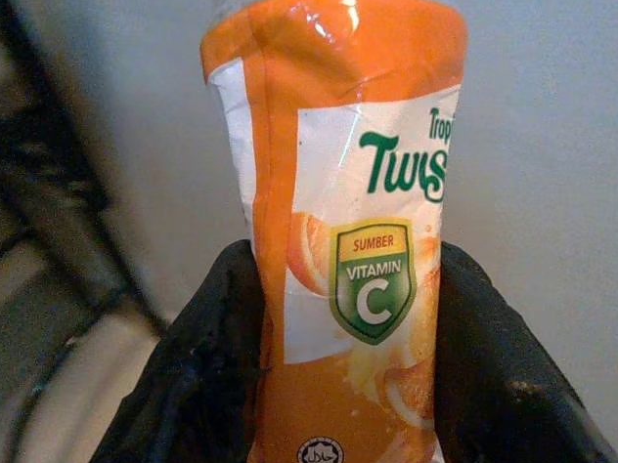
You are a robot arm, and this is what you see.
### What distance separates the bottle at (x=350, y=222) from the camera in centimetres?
~6.7cm

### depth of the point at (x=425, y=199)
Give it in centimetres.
~7.1cm

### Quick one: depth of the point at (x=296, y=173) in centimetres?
~6.7cm

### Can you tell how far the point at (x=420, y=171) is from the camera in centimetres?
~6.9cm

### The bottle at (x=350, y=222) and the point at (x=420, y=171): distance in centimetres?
~1.6cm

